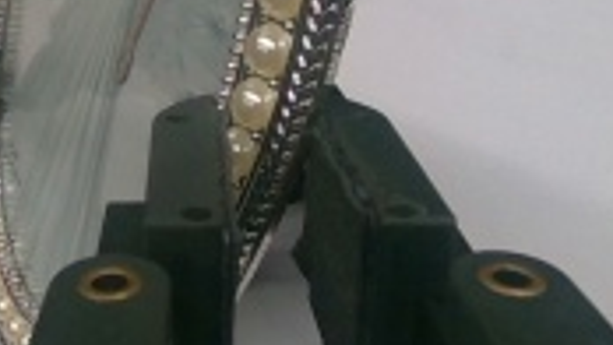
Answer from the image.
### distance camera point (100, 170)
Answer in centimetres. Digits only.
14.9

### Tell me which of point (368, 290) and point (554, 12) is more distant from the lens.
point (554, 12)

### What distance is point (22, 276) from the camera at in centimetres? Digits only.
17.2

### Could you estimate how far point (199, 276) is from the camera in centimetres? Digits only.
7.4

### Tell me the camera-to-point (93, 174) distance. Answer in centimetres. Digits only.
15.3

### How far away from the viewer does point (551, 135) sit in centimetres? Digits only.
26.3

